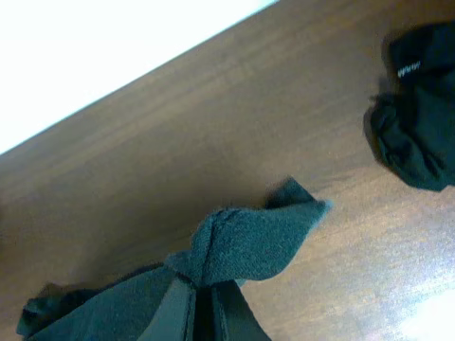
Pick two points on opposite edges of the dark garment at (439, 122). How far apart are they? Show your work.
Physical span ≈ 25.5 cm
Endpoints: (439, 25), (439, 189)
Span in pixels = 189 − 25 = 164 px
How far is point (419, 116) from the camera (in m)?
0.450
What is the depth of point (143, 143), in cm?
67.1
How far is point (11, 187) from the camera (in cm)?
75.6
